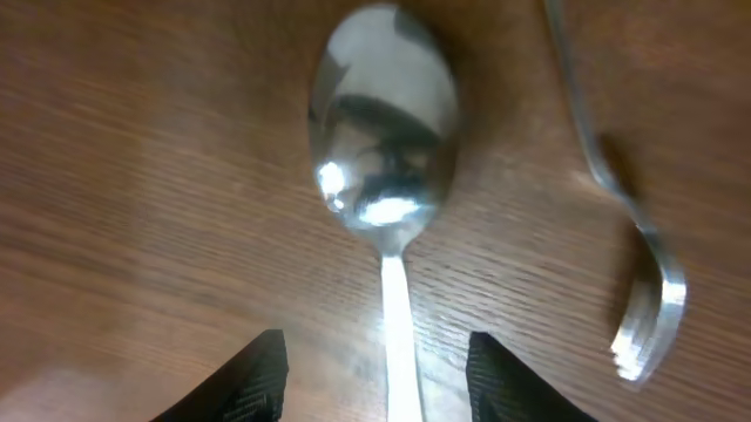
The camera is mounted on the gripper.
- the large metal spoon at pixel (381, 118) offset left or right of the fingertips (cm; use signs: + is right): 0.3
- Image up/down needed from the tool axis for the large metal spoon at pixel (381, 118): up
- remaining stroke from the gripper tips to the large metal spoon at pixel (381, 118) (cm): 3.5
